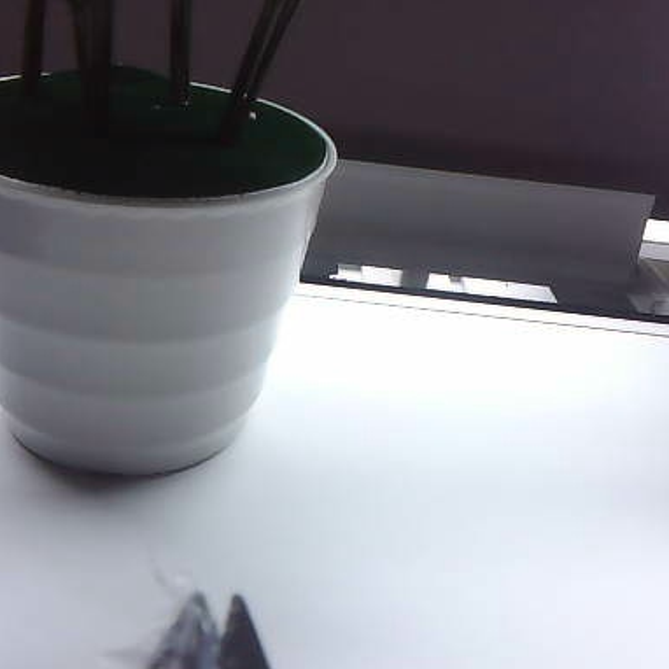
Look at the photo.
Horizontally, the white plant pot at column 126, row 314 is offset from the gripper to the left.
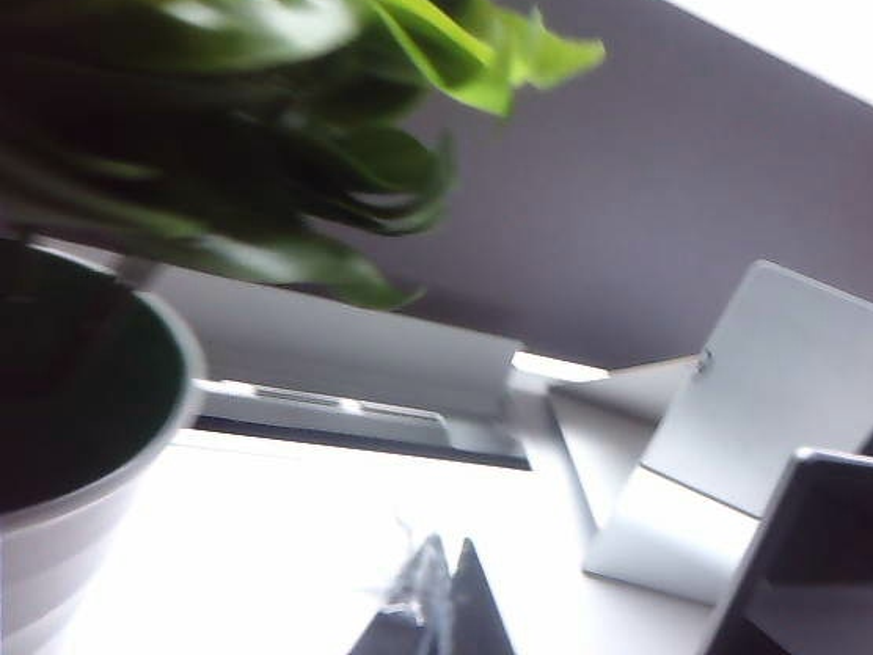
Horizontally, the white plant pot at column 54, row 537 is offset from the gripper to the left.
